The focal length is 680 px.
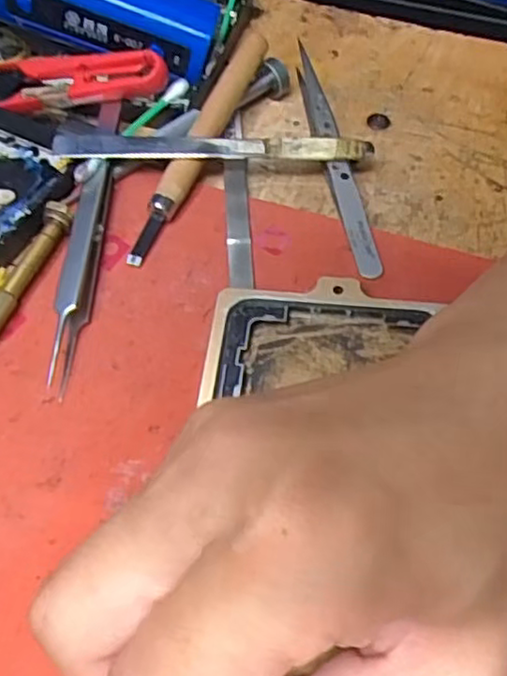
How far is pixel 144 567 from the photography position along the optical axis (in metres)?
0.14

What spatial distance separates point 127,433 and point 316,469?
0.11 m

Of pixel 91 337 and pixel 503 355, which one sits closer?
pixel 503 355

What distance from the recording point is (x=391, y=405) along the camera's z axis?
6.02 inches

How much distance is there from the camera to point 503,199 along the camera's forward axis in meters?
0.28

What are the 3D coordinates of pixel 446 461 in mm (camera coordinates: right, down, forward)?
(39, 25, 139)

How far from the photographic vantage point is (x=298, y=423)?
0.14 metres

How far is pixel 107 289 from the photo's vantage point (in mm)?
254

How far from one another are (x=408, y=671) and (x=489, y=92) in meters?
0.27

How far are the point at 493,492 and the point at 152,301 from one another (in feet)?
0.49

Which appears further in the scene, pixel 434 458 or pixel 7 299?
pixel 7 299

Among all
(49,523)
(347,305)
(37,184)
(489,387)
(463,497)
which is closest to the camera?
(463,497)

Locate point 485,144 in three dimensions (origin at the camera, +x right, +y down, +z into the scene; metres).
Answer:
(0.104, -0.086, 0.300)

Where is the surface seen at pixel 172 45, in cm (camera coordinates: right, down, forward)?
(-3.5, -12.6, 29.2)

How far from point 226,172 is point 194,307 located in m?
0.07

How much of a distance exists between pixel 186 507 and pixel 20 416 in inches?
4.30

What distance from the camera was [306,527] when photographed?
0.12 m

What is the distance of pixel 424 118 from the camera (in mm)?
311

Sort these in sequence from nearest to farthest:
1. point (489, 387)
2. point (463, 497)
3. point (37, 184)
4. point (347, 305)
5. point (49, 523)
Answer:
1. point (463, 497)
2. point (489, 387)
3. point (49, 523)
4. point (347, 305)
5. point (37, 184)

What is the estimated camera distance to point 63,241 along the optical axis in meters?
0.26

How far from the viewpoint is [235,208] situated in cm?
27.5

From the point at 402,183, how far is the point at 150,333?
0.418 feet
